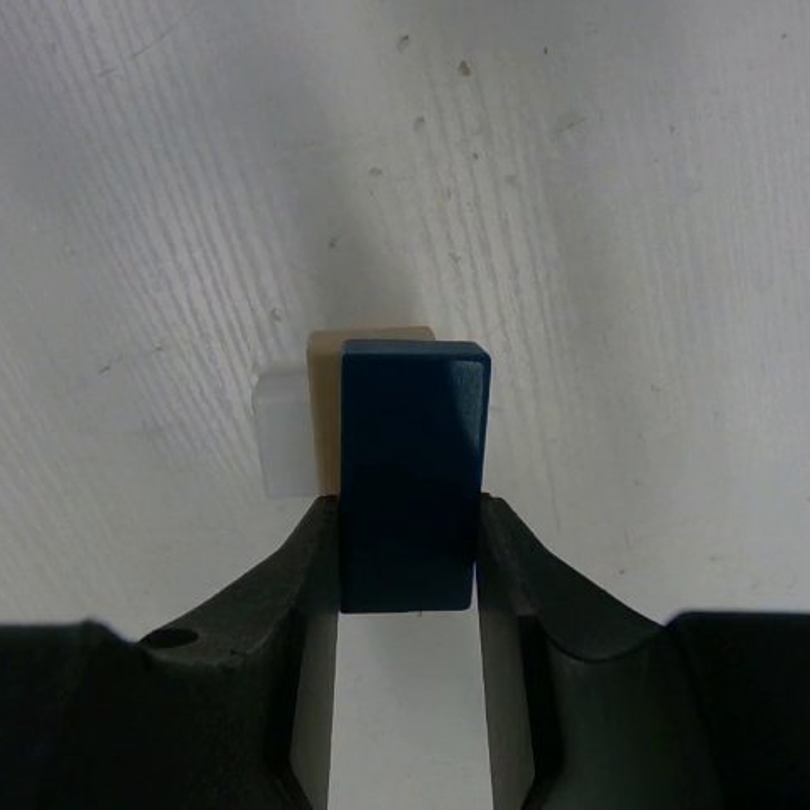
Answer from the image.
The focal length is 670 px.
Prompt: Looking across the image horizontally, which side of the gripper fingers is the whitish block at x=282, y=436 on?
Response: left

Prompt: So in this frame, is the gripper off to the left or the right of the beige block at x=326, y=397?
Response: right

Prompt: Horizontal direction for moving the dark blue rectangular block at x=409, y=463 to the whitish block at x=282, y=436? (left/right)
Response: left

